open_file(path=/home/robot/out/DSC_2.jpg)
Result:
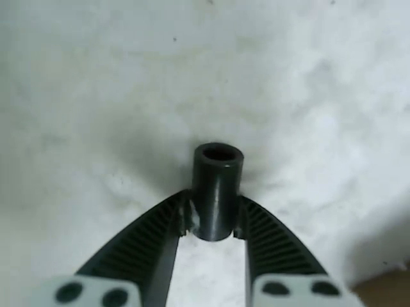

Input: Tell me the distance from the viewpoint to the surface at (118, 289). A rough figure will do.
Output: About 7 centimeters.
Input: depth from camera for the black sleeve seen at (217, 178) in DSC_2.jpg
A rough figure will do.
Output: About 10 centimeters.
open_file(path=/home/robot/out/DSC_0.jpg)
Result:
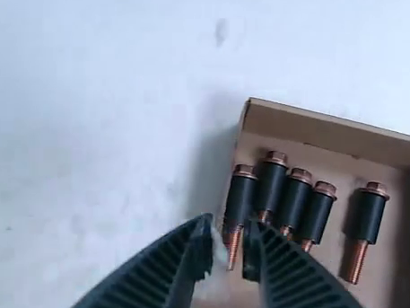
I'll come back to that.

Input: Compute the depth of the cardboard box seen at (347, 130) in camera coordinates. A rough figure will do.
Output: About 25 centimeters.
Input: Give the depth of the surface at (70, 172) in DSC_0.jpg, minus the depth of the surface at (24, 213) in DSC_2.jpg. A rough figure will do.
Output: 17 centimeters.
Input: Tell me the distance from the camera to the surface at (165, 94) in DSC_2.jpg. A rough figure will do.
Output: About 10 centimeters.
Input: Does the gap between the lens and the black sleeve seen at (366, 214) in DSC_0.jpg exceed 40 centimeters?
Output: No.
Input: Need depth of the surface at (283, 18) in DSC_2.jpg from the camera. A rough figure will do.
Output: About 9 centimeters.
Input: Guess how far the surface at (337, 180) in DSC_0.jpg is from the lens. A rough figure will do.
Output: About 29 centimeters.
